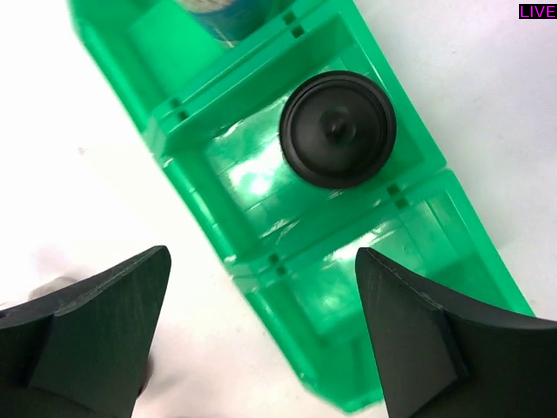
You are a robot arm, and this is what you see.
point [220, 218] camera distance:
10.8 inches
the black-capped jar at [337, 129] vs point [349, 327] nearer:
the black-capped jar at [337, 129]
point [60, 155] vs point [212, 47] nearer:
point [212, 47]
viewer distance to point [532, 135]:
10.2 inches
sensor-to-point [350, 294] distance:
11.9 inches
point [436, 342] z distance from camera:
3.0 inches
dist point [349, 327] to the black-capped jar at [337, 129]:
7.8 inches
